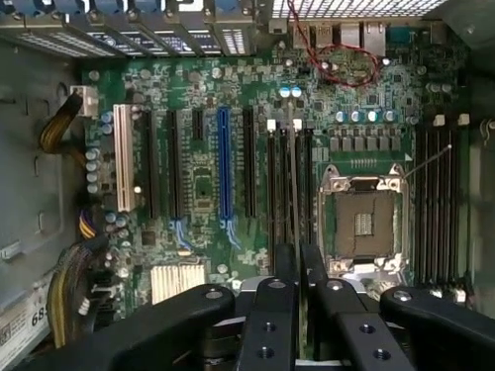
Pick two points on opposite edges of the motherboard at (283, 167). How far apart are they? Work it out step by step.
True span ~ 27.5 cm
Endpoints: (88, 191), (416, 151)
Apparent span = sqrt((416 - 88)**2 + (191 - 151)**2) = 330 px
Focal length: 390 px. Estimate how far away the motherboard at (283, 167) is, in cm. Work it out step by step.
Depth = focal length * true span / apparent span = 390 * 27.5 / 330 = 32.5 cm
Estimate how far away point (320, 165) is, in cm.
32.9
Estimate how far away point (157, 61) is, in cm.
32.1
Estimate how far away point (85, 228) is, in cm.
29.2
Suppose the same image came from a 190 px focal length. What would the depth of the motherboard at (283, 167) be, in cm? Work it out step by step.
Depth = focal length * true span / apparent span = 190 * 27.5 / 330 = 15.8 cm
